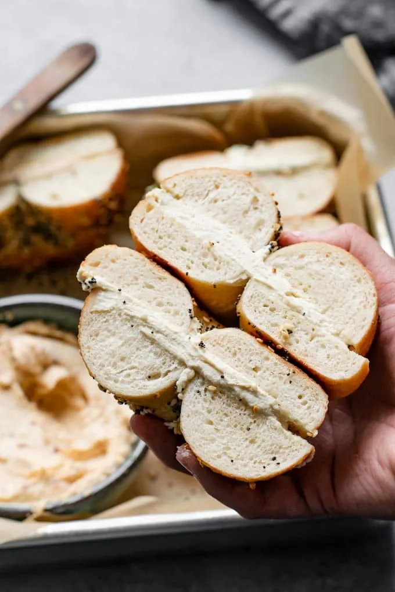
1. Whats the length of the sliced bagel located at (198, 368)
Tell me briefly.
close to 10.4 cm
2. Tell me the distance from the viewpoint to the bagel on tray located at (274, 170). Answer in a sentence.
I'd say 52.4 cm.
